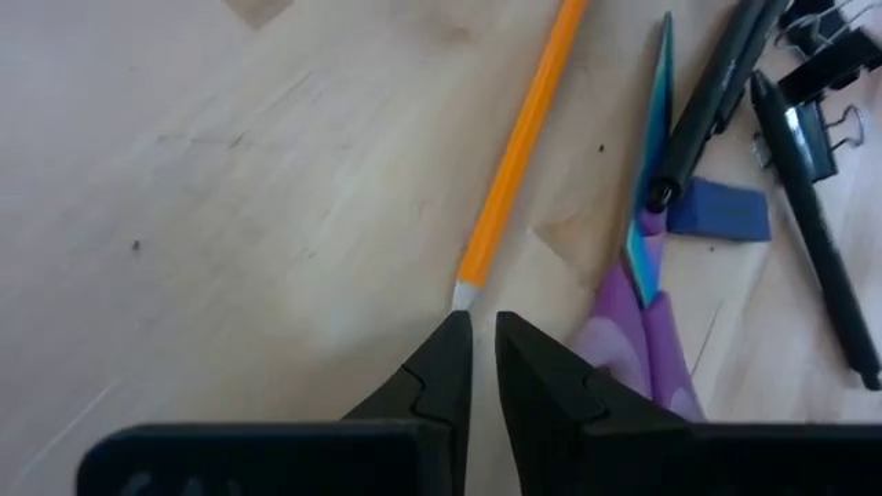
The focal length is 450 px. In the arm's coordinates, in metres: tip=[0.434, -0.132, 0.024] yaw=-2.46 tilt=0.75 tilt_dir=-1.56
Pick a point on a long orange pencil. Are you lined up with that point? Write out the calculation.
Long orange pencil: pixel (476, 262)
Going straight down, the gripper lands at: (467, 330)
Error right in the image ≈ 0.000 m
Error up in the image ≈ 0.018 m
Image right, in the arm's axes = (cos(yaw), sin(yaw)) = (cos(-2.46), sin(-2.46)) = (-0.777, -0.630)
Image up, in the arm's axes = (-sin(yaw), cos(yaw)) = (0.630, -0.777)
Move = error right · image right + error up · image up = 0.000 · (-0.777, -0.630) + 0.018 · (0.630, -0.777) = (0.011, -0.014) m
New position = tip + move = (0.434, -0.132) + (0.011, -0.014) = (0.445, -0.146) m
Length of the move = √(0.011² + (-0.014)²) = 0.018 m
Lined up (within 0.02 m)? 0.018 < 0.02, so yes
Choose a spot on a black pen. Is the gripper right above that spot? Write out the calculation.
Black pen: pixel (788, 142)
Going straight down, the gripper lands at: (467, 330)
Error right in the image ≈ 0.143 m
Error up in the image ≈ 0.078 m
Image right, in the arm's axes = (cos(yaw), sin(yaw)) = (cos(-2.46), sin(-2.46)) = (-0.777, -0.630)
Image up, in the arm's axes = (-sin(yaw), cos(yaw)) = (0.630, -0.777)
Move = error right · image right + error up · image up = 0.143 · (-0.777, -0.630) + 0.078 · (0.630, -0.777) = (-0.062, -0.151) m
New position = tip + move = (0.434, -0.132) + (-0.062, -0.151) = (0.372, -0.283) m
Length of the move = √((-0.062)² + (-0.151)²) = 0.163 m
Lined up (within 0.02 m)? 0.163 ≥ 0.02, so no
